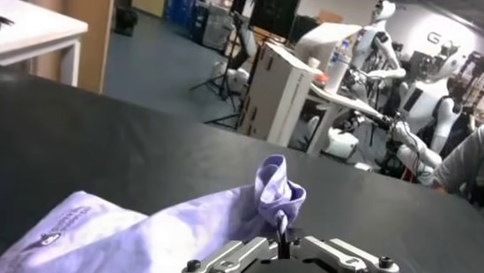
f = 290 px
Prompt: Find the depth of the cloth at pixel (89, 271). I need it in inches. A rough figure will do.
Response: Approximately 9 inches.

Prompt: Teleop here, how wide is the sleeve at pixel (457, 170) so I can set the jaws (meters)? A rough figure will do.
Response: Approximately 0.11 meters.

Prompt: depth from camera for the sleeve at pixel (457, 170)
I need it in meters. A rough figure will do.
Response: Approximately 1.06 meters.

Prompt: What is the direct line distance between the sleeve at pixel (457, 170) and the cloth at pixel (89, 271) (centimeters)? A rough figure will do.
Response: Approximately 119 centimeters.

